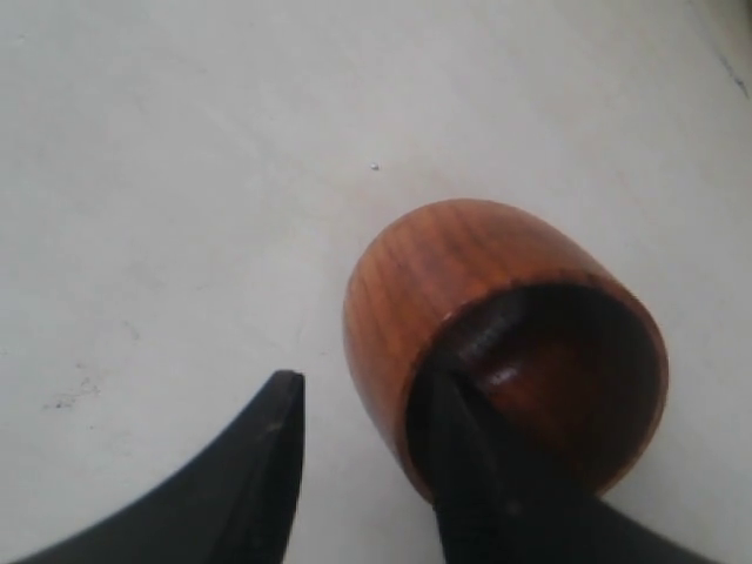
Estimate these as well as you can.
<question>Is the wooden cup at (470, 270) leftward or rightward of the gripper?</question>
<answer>right</answer>
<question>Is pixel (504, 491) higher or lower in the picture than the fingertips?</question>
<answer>lower</answer>
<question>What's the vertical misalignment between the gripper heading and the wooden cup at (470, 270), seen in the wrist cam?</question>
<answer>up: 1.0 inches</answer>
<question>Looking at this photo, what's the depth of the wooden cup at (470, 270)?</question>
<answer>5.1 inches</answer>
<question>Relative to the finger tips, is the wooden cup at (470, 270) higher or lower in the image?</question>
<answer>higher</answer>
